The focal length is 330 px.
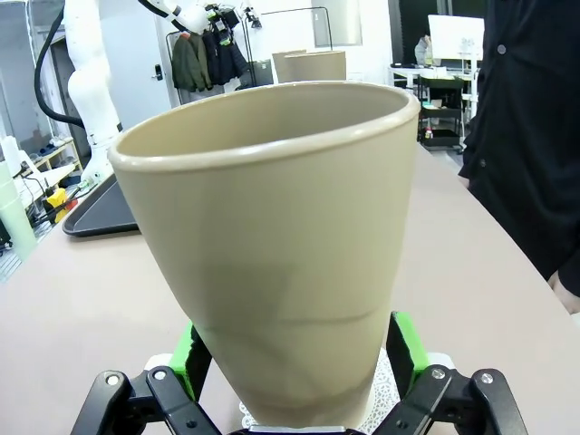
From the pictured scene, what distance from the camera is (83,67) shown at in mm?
707

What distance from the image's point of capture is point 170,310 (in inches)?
9.82

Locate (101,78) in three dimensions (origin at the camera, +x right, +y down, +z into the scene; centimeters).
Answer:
(-52.3, -40.8, 73.6)

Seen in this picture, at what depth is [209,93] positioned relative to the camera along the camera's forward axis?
12.704ft

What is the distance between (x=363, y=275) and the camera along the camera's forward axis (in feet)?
0.238

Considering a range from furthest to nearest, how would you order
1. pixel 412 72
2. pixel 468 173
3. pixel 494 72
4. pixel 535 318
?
pixel 412 72
pixel 468 173
pixel 494 72
pixel 535 318

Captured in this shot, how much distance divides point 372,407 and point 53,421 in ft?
0.708

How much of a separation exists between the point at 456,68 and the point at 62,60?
17.753 ft

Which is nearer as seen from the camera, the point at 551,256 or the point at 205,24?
the point at 551,256

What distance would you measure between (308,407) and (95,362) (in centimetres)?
19.0

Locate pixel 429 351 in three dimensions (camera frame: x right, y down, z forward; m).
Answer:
(0.088, 0.080, 0.185)

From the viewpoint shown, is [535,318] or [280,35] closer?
[535,318]

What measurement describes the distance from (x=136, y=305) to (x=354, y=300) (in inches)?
9.45

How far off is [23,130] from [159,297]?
3.816 m

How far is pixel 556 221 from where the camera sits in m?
0.350

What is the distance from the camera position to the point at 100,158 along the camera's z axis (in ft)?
2.727

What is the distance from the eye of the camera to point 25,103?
8.510ft

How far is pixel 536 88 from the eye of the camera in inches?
13.32

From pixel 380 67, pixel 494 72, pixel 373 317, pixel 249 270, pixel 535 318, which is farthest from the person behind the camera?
pixel 380 67

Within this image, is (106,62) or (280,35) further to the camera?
(280,35)

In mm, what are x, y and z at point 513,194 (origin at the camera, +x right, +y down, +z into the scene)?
(345, -49, 426)

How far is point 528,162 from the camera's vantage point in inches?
15.18

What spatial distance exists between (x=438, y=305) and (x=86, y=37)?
0.992 metres
